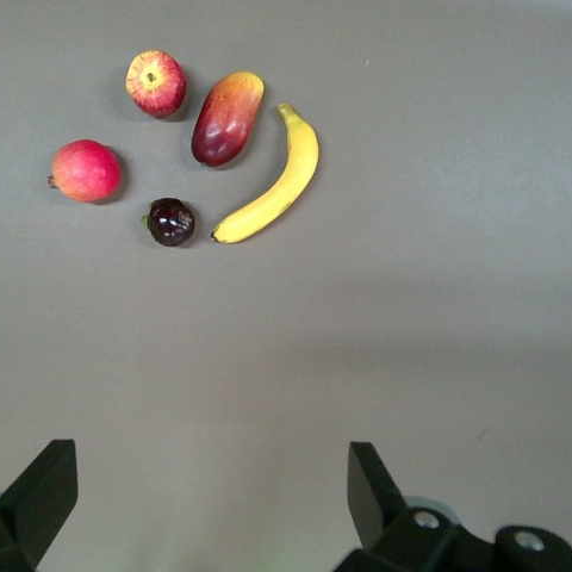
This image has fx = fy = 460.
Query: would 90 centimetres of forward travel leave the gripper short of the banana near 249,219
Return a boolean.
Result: false
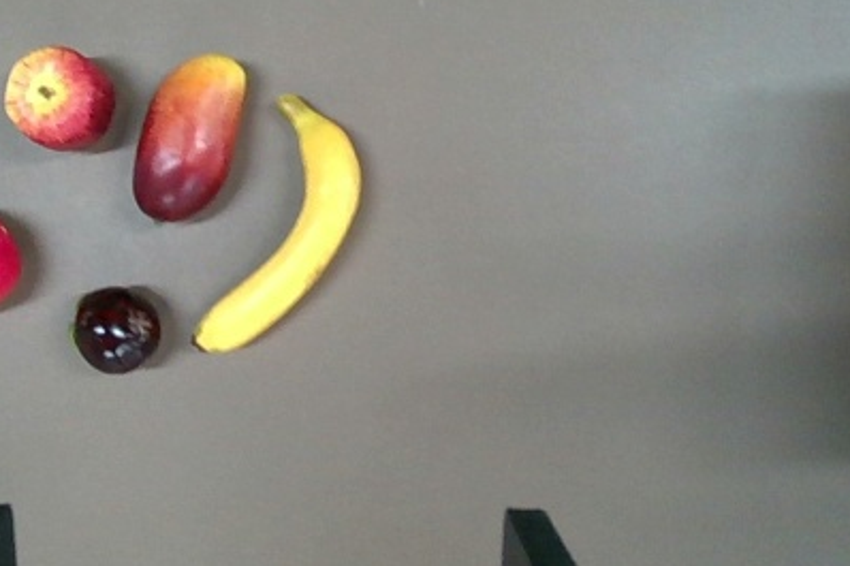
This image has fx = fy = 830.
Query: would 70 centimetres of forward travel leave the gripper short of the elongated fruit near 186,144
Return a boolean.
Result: false
